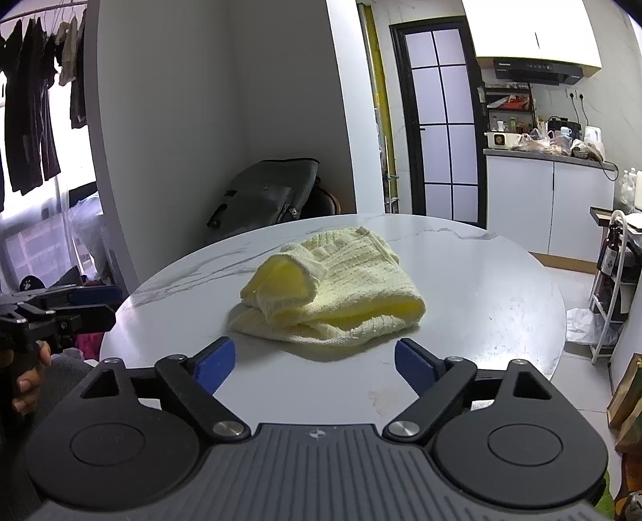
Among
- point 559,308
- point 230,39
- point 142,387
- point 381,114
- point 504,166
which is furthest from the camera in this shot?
point 381,114

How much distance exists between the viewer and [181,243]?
1.002 m

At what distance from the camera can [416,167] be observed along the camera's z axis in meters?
2.452

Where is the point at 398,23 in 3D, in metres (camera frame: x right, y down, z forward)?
(0.715, -2.220, 1.895)

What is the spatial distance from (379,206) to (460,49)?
1.946m

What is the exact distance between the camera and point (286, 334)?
24.6cm

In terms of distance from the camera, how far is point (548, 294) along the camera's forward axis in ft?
0.796

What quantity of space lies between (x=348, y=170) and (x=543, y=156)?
1.450m

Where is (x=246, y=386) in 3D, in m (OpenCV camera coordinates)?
(-0.052, 0.084, 0.200)

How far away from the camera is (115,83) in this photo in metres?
0.655

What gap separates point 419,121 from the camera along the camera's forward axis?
7.493 feet

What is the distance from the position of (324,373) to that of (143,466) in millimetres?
175

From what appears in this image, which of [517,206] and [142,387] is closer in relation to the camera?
[142,387]

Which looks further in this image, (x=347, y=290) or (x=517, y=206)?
(x=517, y=206)

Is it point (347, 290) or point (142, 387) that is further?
point (347, 290)

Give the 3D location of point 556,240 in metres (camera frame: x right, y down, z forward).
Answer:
(1.631, -0.212, 1.551)

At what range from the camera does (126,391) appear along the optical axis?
0.063m

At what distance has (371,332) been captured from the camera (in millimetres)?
227

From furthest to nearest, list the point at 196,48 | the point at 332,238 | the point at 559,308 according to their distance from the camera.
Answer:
the point at 196,48
the point at 332,238
the point at 559,308

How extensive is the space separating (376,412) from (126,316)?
0.323 m

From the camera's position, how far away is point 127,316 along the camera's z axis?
32.2 cm

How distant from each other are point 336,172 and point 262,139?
1.191 feet

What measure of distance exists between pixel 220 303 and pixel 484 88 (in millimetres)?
2503
